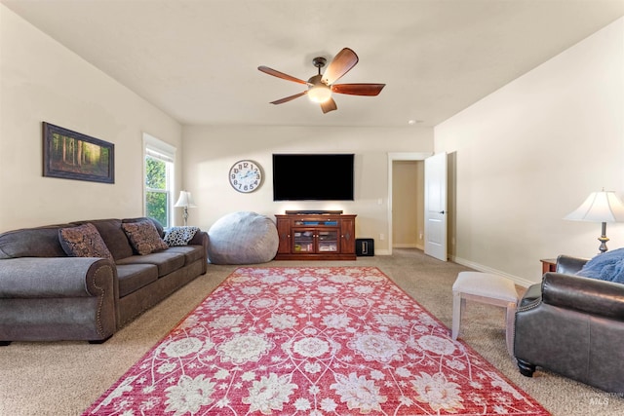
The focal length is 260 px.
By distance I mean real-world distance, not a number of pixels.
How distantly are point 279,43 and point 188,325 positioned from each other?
267 cm

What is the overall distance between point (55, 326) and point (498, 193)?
484cm

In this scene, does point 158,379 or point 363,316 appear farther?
point 363,316

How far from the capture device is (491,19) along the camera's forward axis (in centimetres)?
217

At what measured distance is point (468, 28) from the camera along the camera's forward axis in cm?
227

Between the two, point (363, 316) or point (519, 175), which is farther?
point (519, 175)

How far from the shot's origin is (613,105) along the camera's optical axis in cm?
230

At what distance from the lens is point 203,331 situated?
2061 millimetres

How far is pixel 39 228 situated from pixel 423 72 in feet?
13.4

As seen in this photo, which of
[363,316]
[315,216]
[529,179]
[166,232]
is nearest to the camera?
[363,316]

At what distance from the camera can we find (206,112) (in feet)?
14.4

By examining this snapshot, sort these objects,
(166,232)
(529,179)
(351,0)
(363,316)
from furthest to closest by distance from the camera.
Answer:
(166,232)
(529,179)
(363,316)
(351,0)

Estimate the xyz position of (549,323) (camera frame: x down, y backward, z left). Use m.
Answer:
(0.64, -1.42, -1.31)

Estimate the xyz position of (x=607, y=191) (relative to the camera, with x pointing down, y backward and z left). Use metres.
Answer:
(-0.14, -2.25, -2.58)

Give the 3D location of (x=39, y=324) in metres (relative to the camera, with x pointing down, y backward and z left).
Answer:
(0.82, -1.81, 1.91)

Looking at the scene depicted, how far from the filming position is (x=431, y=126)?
5176 millimetres

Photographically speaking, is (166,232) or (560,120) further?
(166,232)

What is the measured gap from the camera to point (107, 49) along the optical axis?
259cm

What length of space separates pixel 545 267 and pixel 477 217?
164cm

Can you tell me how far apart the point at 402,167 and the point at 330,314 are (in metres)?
4.75

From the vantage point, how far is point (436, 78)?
3.19 m

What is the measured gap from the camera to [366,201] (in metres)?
5.19

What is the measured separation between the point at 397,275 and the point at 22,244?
392 centimetres
